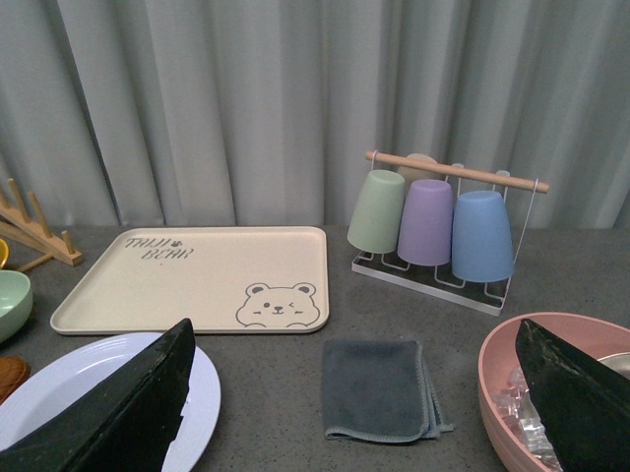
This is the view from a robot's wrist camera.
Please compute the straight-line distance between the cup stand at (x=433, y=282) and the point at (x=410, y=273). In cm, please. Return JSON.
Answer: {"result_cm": 4}
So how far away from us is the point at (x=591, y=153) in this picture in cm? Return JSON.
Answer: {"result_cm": 72}
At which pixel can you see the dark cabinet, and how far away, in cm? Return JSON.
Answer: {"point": null, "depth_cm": null}
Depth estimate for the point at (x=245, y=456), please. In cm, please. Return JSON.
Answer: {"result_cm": 37}
